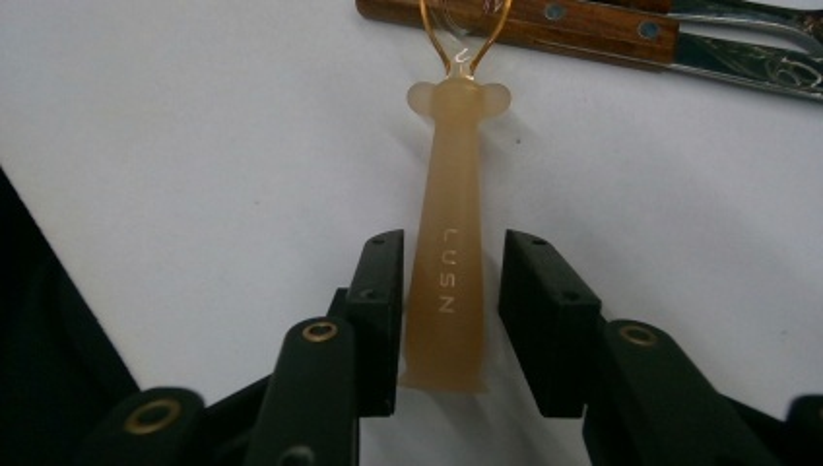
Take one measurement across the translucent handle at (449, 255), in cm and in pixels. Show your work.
Actual span ≈ 6.8 cm
Endpoints: (442, 388), (460, 78)
Apparent span = √((460 - 442)² + (388 - 78)²) = 311 px
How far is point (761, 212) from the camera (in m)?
0.111
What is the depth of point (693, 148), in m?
0.118
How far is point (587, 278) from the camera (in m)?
0.110
